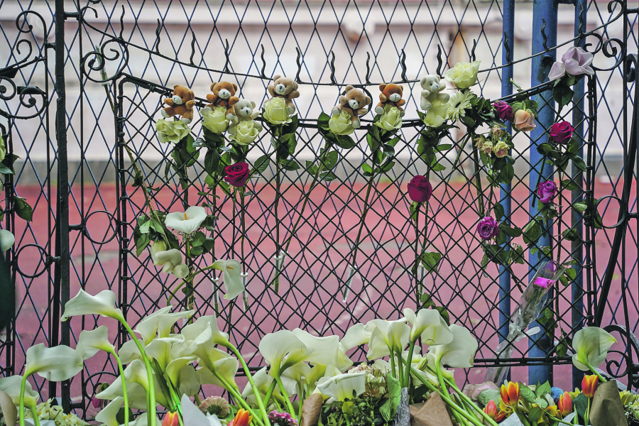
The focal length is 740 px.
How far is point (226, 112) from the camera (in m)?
1.651
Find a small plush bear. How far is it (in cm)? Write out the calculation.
Position in the image: (353, 104)
Endpoints: (353, 128), (354, 87)
Size in the image = sqrt((354 - 353)^2 + (128 - 87)^2) = 41 px
True size ≈ 9.0 cm
Depth = focal length * true size / size in the image = 740 * 9.0 / 41 = 162.4 cm
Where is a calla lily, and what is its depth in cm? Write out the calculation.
Position in the image: (92, 305)
Endpoints: (64, 306), (118, 308)
Size in the image = sqrt((118 - 64)^2 + (308 - 306)^2) = 54 px
True size ≈ 10.4 cm
Depth = focal length * true size / size in the image = 740 * 10.4 / 54 = 142.5 cm
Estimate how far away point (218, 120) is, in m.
1.639
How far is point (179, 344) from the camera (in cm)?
140.9
